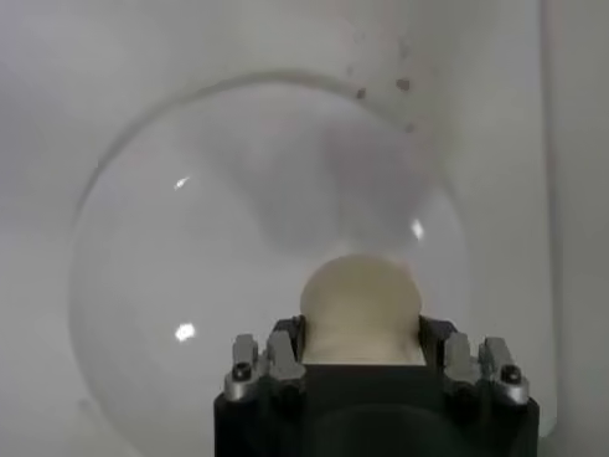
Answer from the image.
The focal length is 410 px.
<question>Estimate the distance that separates the spot at 98,152 and the spot at 130,209. (in cm) A rough figure will do.</question>
<answer>5</answer>
<question>Report the point-to-point distance between the spot at 108,205 and the spot at 138,181. (in cm) A rough figure will do.</question>
<answer>3</answer>
<question>Give me the range from the camera to the spot at 130,209. (in cm) A rough figure will do.</question>
<answer>31</answer>
<question>Depth of the spot at 177,401 from the viewer? (in cm) A rough figure will do.</question>
<answer>32</answer>
<question>Quick one: depth of the spot at 98,152? (in cm) A rough figure will do.</question>
<answer>32</answer>
<question>What's the depth of the spot at 132,420 in this frame? (in cm) A rough figure will do.</question>
<answer>32</answer>
